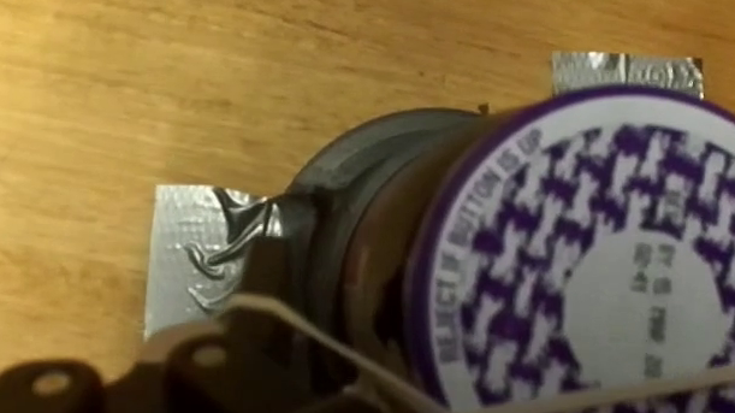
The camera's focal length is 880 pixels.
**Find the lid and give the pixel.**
(641, 284)

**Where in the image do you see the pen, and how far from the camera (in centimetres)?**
not in view

